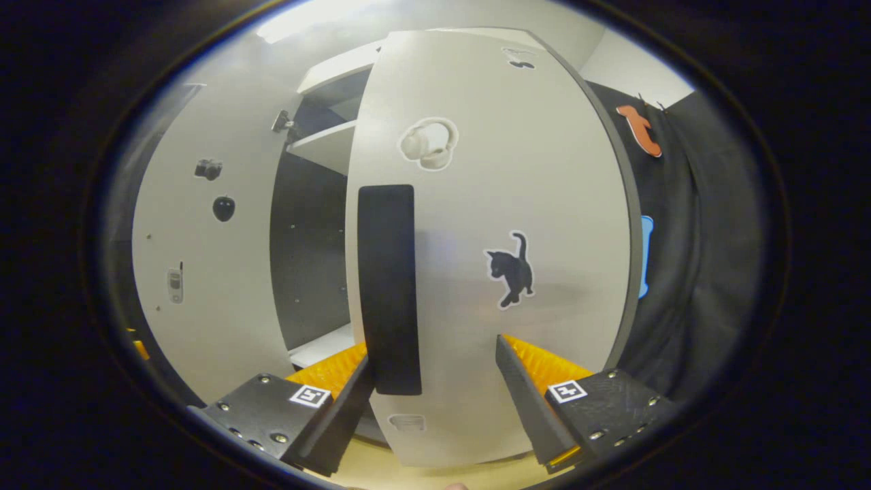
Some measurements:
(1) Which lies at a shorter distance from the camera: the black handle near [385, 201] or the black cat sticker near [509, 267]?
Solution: The nearer one is the black handle.
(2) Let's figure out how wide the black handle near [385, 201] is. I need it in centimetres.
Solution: I'd say 3.0 centimetres.
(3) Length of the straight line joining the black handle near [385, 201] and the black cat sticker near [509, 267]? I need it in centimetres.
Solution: Roughly 9.8 centimetres.
